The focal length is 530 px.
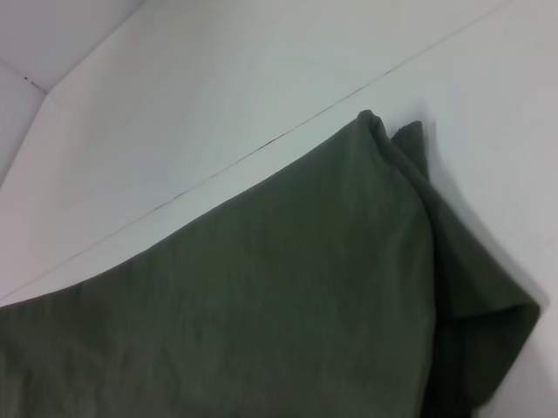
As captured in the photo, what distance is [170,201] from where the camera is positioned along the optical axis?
510 millimetres

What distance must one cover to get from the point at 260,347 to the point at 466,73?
8.36 inches

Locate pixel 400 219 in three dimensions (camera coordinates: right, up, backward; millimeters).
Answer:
(65, -4, -294)

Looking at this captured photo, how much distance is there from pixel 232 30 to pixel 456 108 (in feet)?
1.270

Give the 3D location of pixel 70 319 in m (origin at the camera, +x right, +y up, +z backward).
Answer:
(-0.201, -0.101, -0.502)

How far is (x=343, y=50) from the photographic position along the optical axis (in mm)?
445

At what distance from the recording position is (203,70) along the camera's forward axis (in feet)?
2.072

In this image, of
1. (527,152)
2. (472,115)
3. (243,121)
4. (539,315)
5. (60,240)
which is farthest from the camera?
(60,240)

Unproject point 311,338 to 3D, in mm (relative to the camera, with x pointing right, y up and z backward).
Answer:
(16, -71, -296)

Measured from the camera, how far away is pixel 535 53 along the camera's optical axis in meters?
0.306

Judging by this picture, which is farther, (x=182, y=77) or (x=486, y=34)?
(x=182, y=77)

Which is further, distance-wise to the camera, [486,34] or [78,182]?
[78,182]

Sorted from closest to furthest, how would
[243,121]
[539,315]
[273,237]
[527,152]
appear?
[539,315], [527,152], [273,237], [243,121]

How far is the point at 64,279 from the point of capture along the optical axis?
0.575m

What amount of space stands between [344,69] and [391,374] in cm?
25.9

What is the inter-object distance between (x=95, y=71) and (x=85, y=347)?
0.673 meters

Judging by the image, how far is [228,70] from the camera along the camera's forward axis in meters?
0.580

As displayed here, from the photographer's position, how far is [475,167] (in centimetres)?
29.0

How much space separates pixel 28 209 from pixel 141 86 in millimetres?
261

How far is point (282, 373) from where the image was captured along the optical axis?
0.297m

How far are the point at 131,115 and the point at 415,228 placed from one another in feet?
1.754

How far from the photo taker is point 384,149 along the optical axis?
0.334 m

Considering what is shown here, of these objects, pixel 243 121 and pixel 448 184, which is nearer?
pixel 448 184
